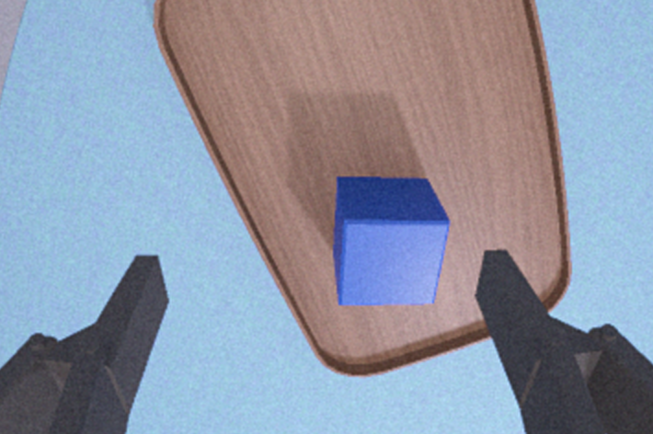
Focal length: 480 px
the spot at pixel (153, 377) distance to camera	29.1 cm
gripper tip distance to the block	6.2 cm
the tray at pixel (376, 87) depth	20.6 cm
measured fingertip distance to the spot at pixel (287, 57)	10.5 cm
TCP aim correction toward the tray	right by 2.5 cm, up by 3.0 cm
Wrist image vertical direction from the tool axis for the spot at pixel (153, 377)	down
